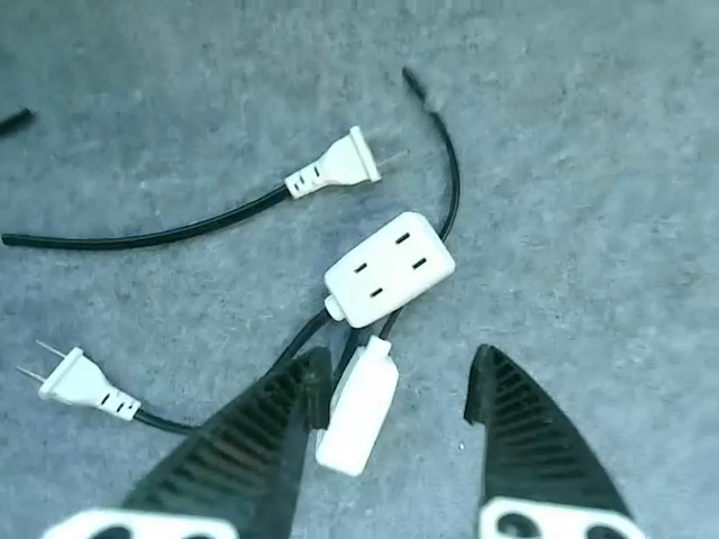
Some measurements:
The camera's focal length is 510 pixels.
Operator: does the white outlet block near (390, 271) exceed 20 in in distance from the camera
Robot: No
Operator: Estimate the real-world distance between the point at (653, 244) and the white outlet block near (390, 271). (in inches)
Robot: 4.7
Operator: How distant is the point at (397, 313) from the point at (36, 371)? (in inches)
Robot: 6.7
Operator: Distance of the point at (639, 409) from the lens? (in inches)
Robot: 9.5
